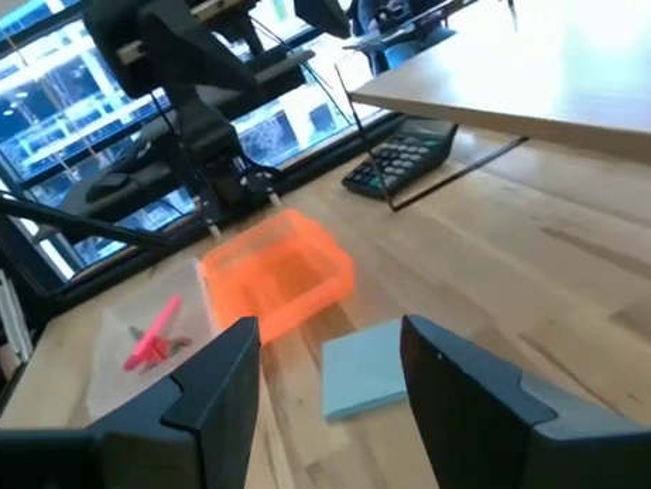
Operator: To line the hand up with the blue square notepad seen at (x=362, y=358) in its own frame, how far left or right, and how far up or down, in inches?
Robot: right 1.6 in and down 5.5 in
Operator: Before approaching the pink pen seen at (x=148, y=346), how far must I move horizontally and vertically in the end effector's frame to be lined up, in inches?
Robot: left 6.3 in and down 7.7 in
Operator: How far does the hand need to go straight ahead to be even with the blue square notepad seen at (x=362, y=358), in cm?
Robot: about 20.7 cm
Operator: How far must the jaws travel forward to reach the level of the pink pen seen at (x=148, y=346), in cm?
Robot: about 31.1 cm
